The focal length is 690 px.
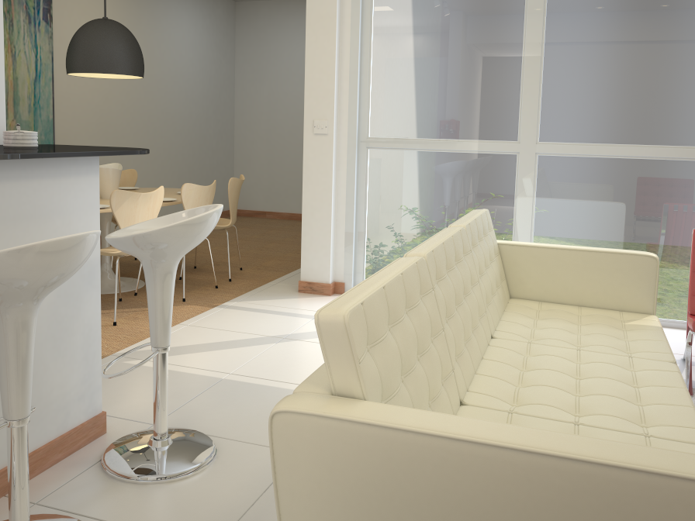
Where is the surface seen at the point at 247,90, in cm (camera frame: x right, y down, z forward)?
(-148, -253, 1003)

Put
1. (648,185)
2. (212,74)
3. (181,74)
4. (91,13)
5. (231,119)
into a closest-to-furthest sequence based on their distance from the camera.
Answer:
1. (648,185)
2. (91,13)
3. (181,74)
4. (212,74)
5. (231,119)

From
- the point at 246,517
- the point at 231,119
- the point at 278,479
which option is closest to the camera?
the point at 278,479

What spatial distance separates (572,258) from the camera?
11.7ft

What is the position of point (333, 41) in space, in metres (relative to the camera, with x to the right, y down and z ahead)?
(-0.11, -1.69, 5.19)

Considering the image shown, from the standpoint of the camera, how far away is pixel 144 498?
2.50 meters

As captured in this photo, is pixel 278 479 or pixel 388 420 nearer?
pixel 388 420

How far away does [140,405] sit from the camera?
331 cm

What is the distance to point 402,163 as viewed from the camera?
17.5 feet

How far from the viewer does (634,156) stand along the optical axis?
4.79m

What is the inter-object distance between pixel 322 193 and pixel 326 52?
110 centimetres

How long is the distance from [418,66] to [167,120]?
441cm

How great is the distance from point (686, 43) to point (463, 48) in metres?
1.51

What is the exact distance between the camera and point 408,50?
5.17 meters

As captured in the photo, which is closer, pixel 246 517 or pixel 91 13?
pixel 246 517

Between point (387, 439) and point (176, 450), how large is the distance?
5.28 feet

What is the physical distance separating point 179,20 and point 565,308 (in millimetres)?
6828

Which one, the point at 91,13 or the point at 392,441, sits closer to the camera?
the point at 392,441

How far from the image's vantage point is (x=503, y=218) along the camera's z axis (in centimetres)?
516

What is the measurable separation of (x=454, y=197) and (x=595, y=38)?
151cm

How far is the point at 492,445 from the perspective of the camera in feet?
4.31

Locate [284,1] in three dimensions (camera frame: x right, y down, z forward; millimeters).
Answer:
(-910, -3727, 9615)

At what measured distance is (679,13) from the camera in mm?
4543
